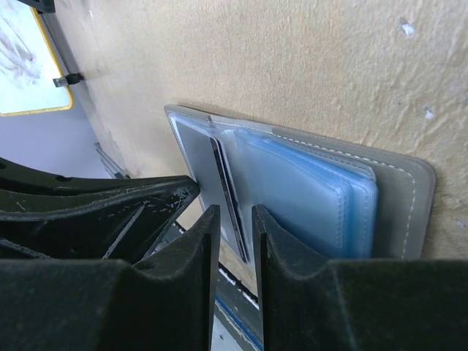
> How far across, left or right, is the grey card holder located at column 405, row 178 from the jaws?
4.5 cm to the right
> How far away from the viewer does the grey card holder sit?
7.6 cm
